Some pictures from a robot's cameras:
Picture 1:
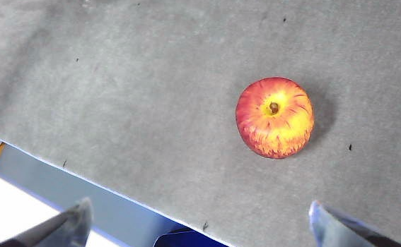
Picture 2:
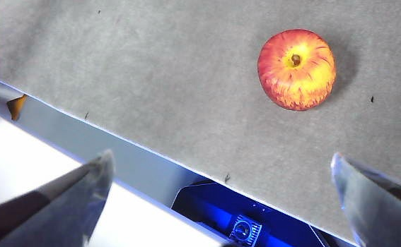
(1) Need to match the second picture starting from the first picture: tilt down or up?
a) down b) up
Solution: a
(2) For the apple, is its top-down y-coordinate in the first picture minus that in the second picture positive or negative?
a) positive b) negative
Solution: a
